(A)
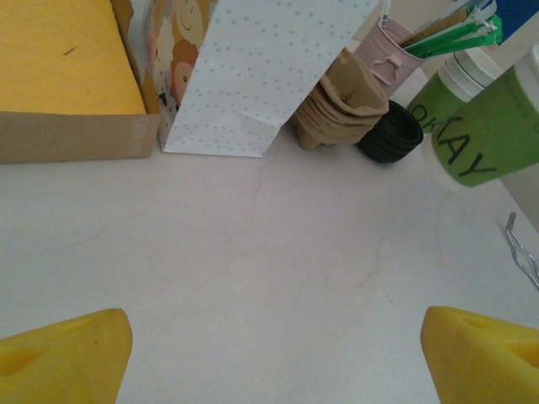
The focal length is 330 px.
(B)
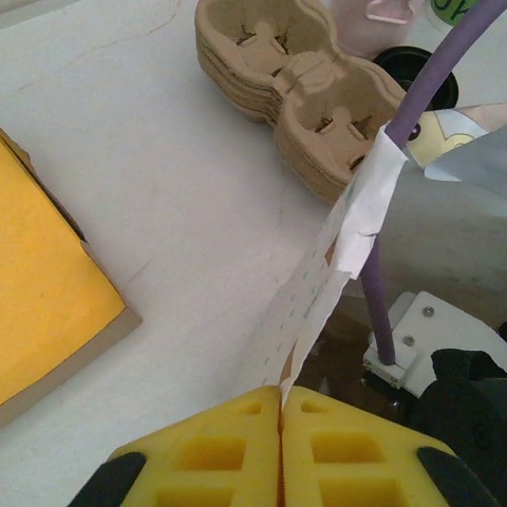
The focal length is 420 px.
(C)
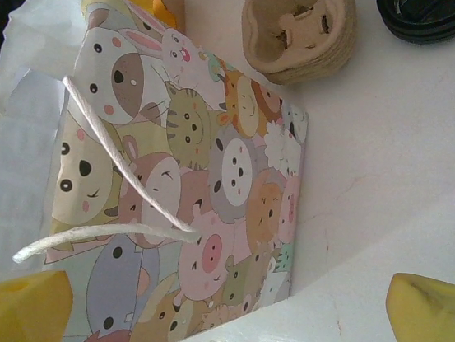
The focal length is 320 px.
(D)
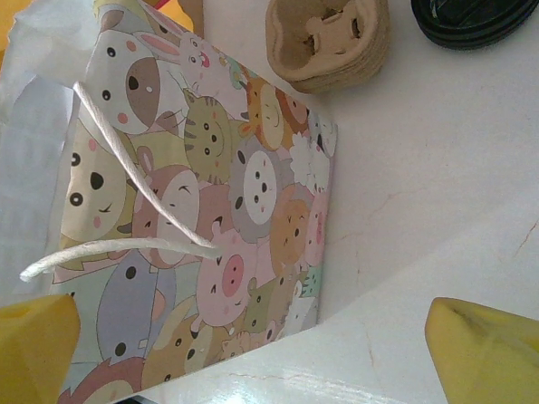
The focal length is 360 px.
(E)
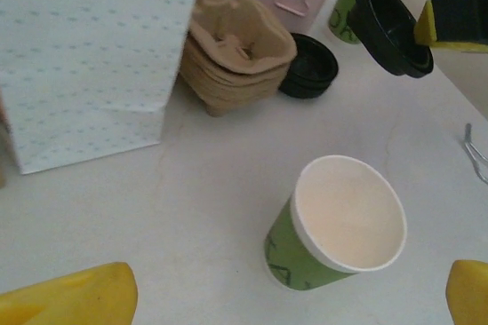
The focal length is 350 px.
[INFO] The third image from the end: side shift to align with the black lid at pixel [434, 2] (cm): right 18.0
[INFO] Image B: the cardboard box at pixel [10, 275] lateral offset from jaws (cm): left 20.1
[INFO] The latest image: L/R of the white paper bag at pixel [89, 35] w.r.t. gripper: left
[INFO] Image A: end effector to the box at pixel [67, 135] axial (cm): 17.5
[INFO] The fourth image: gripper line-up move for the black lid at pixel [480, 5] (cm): right 18.3, then up 7.5
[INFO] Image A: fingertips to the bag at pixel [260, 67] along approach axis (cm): 22.1
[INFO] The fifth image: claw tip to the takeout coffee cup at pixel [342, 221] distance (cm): 19.4
